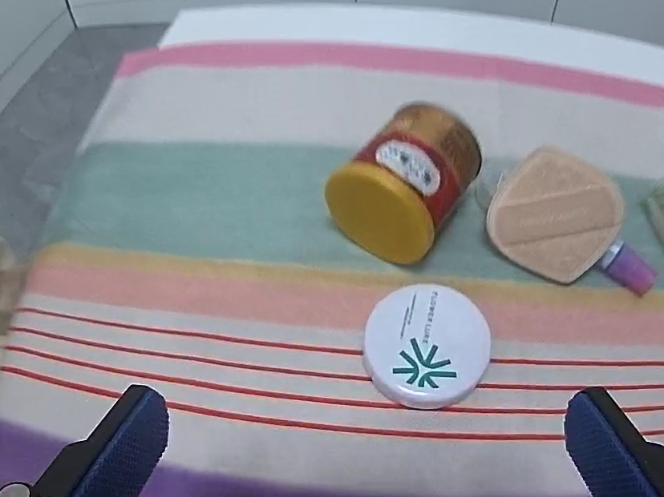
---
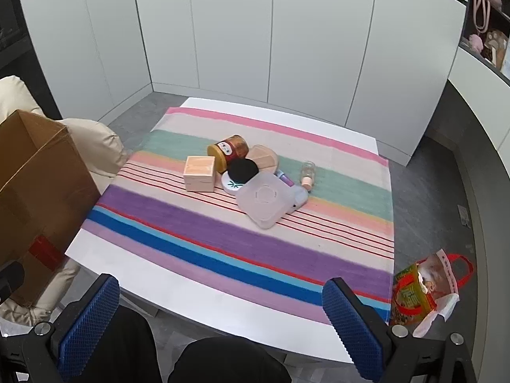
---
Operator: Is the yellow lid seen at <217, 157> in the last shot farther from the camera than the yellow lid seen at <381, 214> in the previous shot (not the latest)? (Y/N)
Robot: Y
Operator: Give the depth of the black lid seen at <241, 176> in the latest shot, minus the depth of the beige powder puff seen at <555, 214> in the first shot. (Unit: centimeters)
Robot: 20.8 cm
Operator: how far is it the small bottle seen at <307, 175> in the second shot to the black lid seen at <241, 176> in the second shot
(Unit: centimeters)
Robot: 12.8 cm
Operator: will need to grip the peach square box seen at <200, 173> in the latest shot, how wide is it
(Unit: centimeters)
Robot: 5.7 cm
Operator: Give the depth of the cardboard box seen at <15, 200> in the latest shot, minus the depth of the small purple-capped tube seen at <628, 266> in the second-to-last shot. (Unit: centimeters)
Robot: 3.9 cm
